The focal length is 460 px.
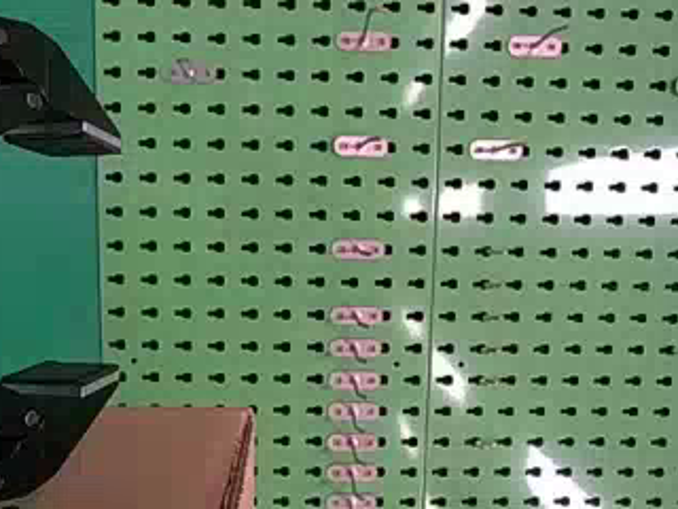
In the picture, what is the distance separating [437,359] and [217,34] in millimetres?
644

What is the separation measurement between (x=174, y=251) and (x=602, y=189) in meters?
0.715

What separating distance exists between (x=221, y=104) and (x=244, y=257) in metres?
0.251

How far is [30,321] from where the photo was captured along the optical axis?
2.281 feet

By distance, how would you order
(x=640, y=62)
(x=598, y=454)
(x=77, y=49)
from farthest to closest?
(x=598, y=454), (x=640, y=62), (x=77, y=49)

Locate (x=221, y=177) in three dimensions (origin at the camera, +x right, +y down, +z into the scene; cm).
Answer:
(-19.8, -13.0, 76.0)

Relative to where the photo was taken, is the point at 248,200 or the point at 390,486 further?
the point at 390,486

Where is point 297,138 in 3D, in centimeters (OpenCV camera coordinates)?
(-6.7, -18.6, 73.6)

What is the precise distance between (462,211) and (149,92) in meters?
0.542

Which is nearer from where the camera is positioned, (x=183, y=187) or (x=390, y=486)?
(x=183, y=187)

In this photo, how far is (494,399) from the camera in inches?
31.46

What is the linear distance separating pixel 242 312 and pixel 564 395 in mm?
575

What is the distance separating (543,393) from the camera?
0.804 metres

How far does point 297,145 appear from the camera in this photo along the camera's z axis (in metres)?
0.736

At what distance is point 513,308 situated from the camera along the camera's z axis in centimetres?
78.6

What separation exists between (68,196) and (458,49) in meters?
0.677

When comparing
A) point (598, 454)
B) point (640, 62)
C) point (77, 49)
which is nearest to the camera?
point (77, 49)

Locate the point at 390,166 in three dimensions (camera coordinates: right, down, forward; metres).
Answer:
(0.083, -0.143, 0.750)

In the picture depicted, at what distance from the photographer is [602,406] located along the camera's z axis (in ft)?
2.664

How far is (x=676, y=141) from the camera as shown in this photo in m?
0.780

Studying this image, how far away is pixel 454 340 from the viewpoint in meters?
0.784

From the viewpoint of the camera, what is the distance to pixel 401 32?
2.403ft
